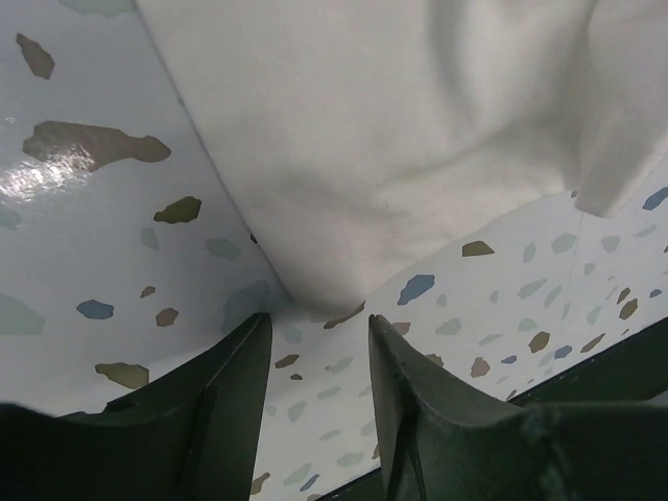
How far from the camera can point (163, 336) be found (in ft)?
0.454

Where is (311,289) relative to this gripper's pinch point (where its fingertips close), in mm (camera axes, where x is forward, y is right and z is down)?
(2, -3, -11)

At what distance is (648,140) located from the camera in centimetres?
9.8

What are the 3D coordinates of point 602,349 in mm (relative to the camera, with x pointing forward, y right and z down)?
(274, 179, 65)

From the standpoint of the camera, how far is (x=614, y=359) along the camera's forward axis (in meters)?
0.283

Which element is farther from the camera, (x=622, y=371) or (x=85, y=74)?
(x=622, y=371)

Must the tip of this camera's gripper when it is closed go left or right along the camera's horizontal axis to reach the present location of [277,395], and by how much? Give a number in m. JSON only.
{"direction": "left", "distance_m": 0.020}

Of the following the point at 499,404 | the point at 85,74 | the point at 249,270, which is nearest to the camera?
the point at 499,404

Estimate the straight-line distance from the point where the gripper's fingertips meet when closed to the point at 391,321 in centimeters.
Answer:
4.3

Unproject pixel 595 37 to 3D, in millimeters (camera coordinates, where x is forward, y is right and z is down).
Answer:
(125, 79, -67)

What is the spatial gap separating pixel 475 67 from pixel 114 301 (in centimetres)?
13.2

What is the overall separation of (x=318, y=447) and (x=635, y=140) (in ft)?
0.630

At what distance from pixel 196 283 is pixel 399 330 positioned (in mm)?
93

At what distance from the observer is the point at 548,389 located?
10.77 inches

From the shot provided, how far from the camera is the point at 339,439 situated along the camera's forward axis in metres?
0.217

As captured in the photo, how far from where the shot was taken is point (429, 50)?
0.116 meters

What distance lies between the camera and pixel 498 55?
0.406 ft

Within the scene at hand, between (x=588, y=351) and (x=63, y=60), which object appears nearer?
(x=63, y=60)

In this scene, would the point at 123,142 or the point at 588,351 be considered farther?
the point at 588,351

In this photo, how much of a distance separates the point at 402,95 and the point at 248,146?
0.048 meters

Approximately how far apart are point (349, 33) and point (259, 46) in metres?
0.024

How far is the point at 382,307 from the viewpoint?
0.170 metres

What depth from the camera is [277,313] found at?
151mm

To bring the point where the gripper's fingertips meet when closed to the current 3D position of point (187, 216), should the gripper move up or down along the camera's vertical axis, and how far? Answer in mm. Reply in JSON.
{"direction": "up", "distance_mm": 35}

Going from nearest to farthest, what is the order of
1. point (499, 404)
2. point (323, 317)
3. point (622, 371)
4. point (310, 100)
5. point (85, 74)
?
point (499, 404), point (85, 74), point (310, 100), point (323, 317), point (622, 371)

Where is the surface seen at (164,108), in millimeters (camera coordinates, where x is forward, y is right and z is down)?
(100, -44, -36)
